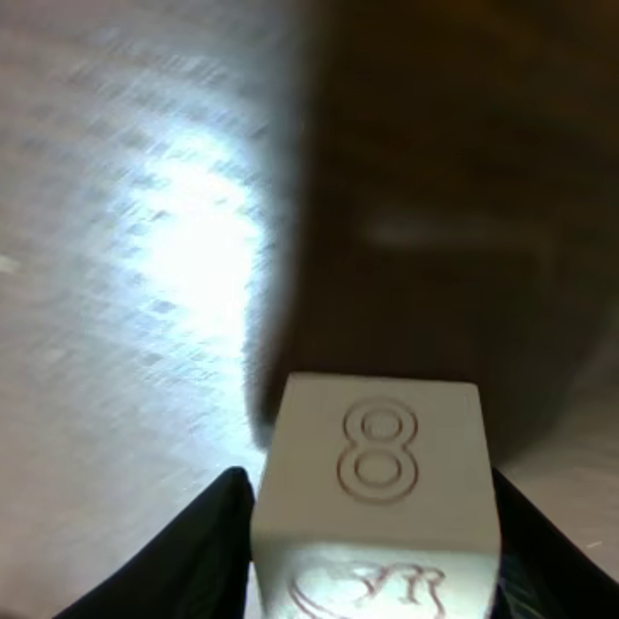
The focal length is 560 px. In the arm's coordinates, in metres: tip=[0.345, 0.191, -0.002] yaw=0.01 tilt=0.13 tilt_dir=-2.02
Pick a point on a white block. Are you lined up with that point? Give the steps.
White block: at (375, 523)
Where the gripper would land: (351, 472)
Offset right in the image ~ 0.004 m
Offset up in the image ~ 0.020 m (measured in the arm's xy plane; from this camera angle, the point appears below the landing spot)
Image right, in the arm's axes = (cos(yaw), sin(yaw)) = (cos(0.01), sin(0.01)) = (1.000, 0.010)
Image up, in the arm's axes = (-sin(yaw), cos(yaw)) = (-0.010, 1.000)
Move = offset right * image right + offset up * image up = 0.004 * (1.000, 0.010) + 0.020 * (-0.010, 1.000) = (0.004, 0.020) m
Target = tip + move = (0.345, 0.191) + (0.004, 0.020) = (0.349, 0.211) m
Distance to move = sqrt(0.004**2 + 0.020**2) = 0.02040 m
Lined up (within 0.02 m)? 0.02040 >= 0.02, so no
